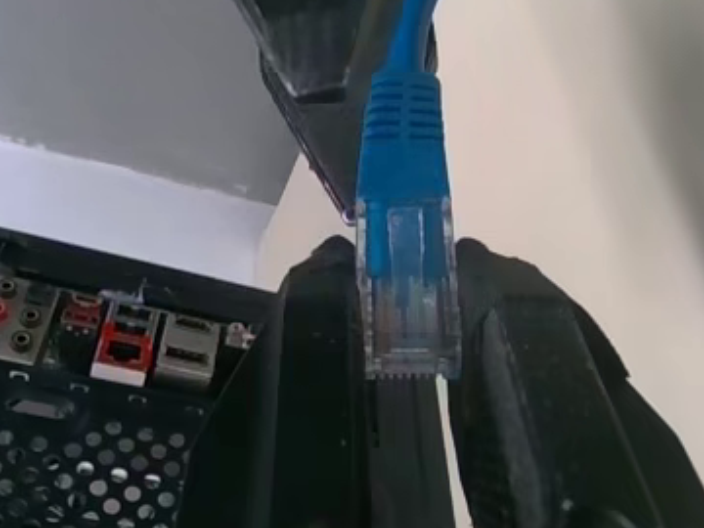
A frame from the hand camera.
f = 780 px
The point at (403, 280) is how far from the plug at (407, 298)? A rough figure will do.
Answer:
About 2mm.
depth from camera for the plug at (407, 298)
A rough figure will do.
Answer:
About 85mm.
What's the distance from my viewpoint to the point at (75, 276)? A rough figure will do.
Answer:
About 286mm.
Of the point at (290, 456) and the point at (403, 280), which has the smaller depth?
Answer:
The point at (290, 456).
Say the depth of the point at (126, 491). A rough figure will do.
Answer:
About 242mm.
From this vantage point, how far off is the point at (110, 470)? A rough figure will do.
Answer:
About 244mm.
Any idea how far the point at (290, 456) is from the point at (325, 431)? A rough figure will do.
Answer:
About 4mm.
